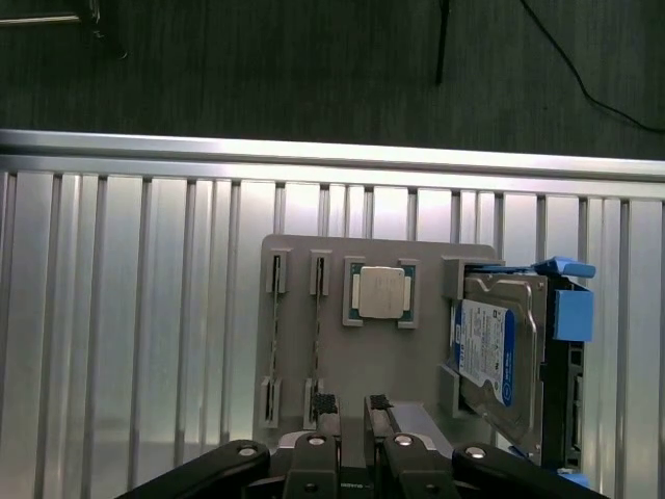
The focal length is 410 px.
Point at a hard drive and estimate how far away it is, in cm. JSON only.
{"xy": [521, 373], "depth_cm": 23.2}
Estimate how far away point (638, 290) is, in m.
0.38
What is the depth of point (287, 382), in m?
0.35
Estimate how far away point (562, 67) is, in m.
1.26
